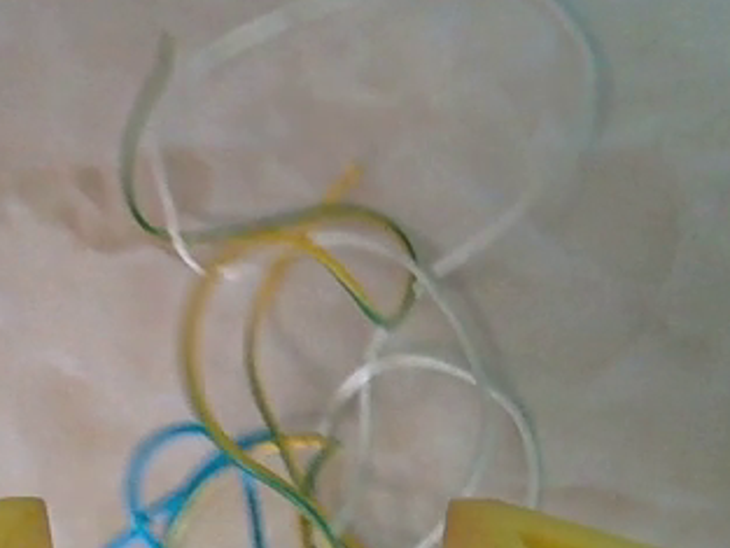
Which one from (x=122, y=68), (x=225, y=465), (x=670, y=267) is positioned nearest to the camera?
(x=670, y=267)

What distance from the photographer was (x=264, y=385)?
0.625 ft

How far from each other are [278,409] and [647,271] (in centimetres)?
7.5

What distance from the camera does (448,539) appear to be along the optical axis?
9.6 cm

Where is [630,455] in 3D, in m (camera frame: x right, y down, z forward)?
(0.044, 0.030, 0.164)

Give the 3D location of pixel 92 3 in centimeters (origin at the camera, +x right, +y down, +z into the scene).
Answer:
(-7.1, -7.1, 22.9)

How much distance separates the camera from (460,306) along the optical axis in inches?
7.05

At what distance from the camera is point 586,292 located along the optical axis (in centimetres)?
17.2

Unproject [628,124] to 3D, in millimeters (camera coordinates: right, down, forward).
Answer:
(48, -28, 175)

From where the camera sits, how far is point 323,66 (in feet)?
0.657

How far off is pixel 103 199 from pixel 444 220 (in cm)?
8.4

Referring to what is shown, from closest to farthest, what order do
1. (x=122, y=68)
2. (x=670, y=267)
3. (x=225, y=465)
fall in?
(x=670, y=267), (x=225, y=465), (x=122, y=68)

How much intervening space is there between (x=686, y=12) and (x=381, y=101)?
0.060 meters

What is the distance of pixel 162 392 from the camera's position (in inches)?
7.83

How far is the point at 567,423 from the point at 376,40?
87mm

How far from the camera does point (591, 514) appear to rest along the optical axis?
0.540 feet

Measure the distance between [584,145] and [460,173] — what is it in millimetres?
24

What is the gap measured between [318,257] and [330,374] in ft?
0.079

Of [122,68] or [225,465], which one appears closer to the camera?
[225,465]

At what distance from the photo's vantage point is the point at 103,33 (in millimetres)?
225

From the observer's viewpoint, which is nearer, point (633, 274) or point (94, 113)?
point (633, 274)

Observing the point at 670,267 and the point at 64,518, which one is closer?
the point at 670,267

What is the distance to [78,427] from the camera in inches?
8.05
